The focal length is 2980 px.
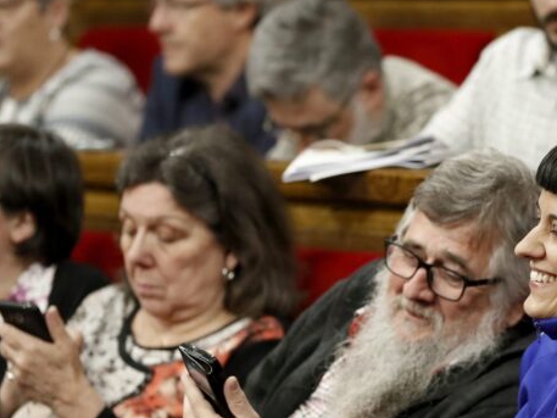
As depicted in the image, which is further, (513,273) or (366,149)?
(366,149)

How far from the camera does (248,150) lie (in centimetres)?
555

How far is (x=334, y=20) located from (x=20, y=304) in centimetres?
198

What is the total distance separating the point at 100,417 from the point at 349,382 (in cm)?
56

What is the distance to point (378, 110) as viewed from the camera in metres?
6.85

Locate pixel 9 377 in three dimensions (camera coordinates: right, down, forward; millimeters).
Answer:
(-477, 298, 5287)

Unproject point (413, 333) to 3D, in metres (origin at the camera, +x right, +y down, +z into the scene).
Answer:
(0.20, 0.18, 4.41)

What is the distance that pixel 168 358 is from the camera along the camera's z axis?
5257 mm

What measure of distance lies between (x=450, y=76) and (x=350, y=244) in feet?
5.74

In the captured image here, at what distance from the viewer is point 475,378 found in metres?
4.26

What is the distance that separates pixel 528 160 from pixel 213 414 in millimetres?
1852

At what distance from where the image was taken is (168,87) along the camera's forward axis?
7.82m

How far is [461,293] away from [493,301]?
2.3 inches

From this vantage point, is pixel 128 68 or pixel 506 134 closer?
pixel 506 134

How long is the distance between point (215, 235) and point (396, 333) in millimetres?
997

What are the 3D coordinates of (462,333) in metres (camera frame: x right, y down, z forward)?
(0.27, 0.18, 4.38)

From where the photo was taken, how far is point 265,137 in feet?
24.1

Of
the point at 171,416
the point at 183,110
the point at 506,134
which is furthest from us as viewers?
the point at 183,110

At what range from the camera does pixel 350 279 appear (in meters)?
4.98

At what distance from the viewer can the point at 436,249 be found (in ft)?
14.3

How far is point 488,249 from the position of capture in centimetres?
439

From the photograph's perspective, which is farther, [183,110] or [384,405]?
[183,110]

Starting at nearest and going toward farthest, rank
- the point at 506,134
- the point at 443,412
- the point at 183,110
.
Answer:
the point at 443,412
the point at 506,134
the point at 183,110
